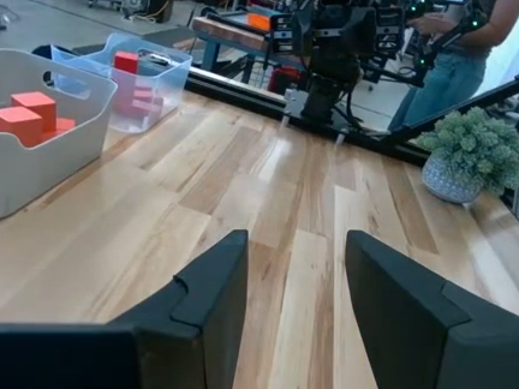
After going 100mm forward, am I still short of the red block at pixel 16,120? yes
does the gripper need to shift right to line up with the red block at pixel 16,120 no
